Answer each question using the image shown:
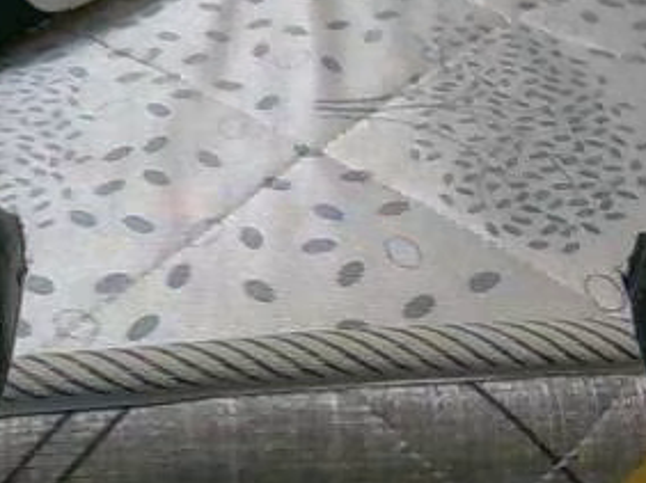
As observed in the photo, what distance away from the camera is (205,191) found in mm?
249

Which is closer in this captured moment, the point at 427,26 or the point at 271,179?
the point at 271,179

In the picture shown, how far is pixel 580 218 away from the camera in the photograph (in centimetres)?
24.8

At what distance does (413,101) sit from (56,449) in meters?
0.147

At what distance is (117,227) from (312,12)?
0.121 metres

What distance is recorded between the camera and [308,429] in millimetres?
209

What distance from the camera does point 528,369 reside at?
215mm

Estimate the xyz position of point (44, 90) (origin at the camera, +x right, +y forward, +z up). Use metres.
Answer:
(-0.085, 0.279, 0.046)

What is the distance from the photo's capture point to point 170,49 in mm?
297

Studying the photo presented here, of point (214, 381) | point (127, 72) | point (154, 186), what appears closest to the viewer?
point (214, 381)

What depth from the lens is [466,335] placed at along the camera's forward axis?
0.217 m

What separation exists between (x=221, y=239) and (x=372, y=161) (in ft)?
0.169

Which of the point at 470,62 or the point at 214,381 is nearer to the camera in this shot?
the point at 214,381

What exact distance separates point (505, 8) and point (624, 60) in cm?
4.5

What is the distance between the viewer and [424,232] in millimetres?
241

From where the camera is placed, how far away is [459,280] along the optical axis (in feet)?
0.755

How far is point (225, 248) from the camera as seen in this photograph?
0.234 metres

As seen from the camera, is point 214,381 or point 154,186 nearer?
point 214,381

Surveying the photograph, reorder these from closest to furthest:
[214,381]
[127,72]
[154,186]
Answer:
[214,381] → [154,186] → [127,72]

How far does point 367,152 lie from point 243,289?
0.063 meters

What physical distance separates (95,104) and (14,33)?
40 mm

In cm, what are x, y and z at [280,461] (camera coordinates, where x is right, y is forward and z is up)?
(-1.0, 20.9, -4.9)

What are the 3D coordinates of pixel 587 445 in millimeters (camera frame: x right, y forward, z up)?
(58, 214, -45)
